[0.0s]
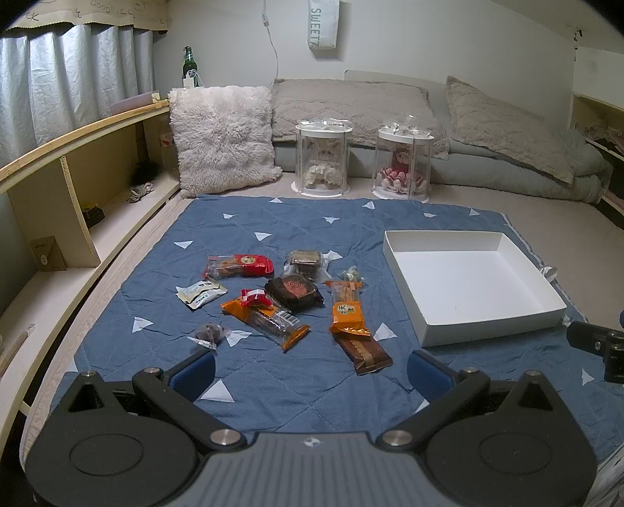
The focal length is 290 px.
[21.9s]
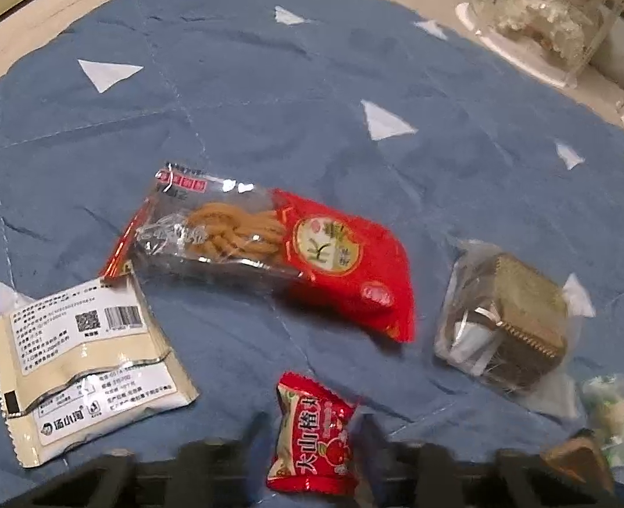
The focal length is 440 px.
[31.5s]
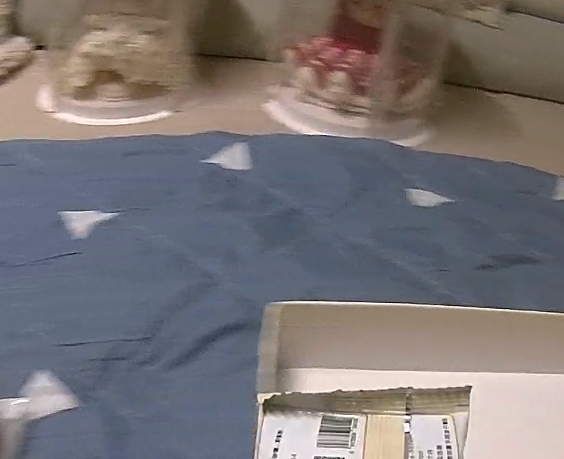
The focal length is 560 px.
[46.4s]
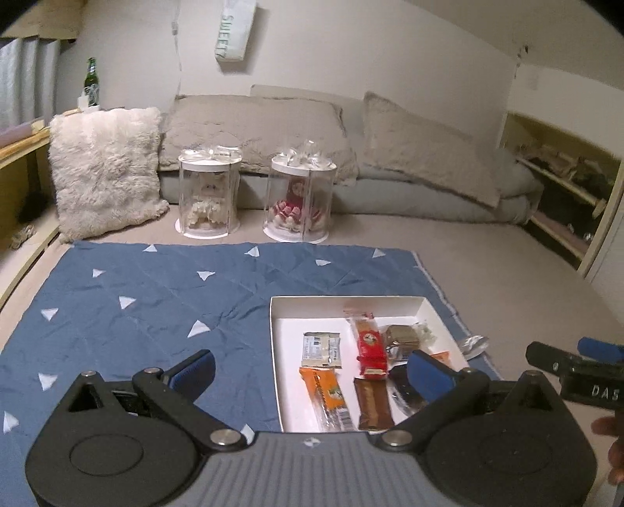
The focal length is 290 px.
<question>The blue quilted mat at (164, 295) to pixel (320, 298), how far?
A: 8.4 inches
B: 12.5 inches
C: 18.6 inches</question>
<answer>B</answer>
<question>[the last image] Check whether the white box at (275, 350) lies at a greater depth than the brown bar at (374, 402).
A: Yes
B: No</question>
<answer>A</answer>
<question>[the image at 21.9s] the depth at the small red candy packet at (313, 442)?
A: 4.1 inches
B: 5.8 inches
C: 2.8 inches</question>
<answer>B</answer>
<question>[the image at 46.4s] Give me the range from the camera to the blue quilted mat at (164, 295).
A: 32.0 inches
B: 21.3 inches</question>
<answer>B</answer>
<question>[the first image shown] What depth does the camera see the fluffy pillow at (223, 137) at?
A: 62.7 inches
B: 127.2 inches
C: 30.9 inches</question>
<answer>C</answer>
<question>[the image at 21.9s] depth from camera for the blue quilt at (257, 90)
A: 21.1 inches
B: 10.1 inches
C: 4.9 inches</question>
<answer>B</answer>
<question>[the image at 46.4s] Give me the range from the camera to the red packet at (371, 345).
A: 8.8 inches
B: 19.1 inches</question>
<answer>B</answer>
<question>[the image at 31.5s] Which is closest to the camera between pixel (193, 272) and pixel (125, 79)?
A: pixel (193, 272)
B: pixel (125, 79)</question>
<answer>A</answer>
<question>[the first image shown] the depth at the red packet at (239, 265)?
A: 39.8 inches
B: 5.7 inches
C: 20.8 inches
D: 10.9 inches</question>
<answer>C</answer>
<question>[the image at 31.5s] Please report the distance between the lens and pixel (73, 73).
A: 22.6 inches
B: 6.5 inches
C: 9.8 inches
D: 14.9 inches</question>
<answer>A</answer>
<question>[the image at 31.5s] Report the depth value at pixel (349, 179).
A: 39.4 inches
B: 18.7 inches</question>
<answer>B</answer>
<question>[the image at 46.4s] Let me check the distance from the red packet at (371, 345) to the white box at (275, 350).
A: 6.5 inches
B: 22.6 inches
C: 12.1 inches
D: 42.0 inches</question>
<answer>A</answer>
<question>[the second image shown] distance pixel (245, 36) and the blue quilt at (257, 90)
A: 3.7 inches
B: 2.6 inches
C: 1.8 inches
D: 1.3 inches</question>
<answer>B</answer>
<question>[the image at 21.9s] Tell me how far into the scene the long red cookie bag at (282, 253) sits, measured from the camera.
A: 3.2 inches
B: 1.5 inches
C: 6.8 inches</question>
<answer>C</answer>
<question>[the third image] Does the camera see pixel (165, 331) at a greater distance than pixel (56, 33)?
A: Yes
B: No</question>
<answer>B</answer>
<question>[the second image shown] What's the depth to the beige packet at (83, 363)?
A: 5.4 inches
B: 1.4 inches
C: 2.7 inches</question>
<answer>A</answer>
